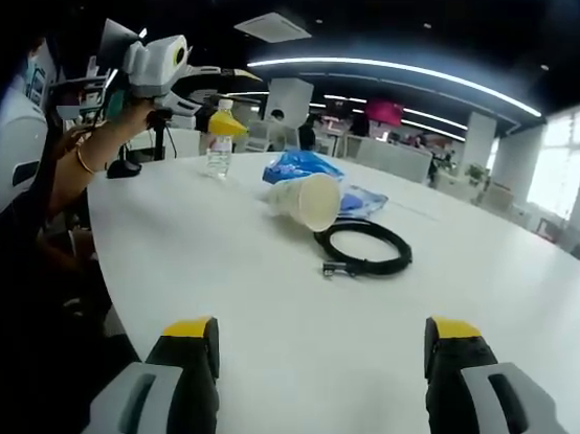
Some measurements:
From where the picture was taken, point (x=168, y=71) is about 20.5 cm away.
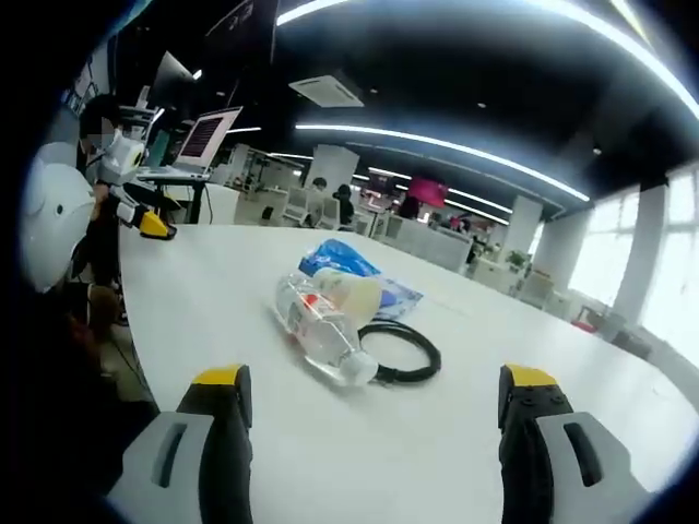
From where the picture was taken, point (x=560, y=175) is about 287.6 cm away.
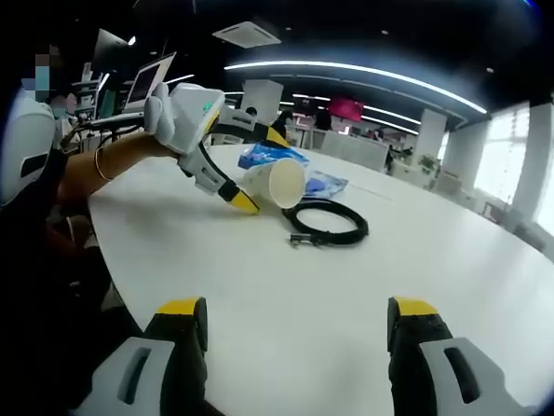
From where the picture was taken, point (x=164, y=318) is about 7.6 cm away.
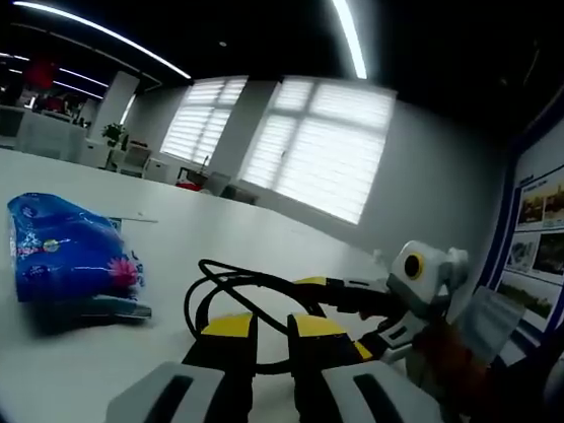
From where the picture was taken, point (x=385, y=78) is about 212.8 cm away.
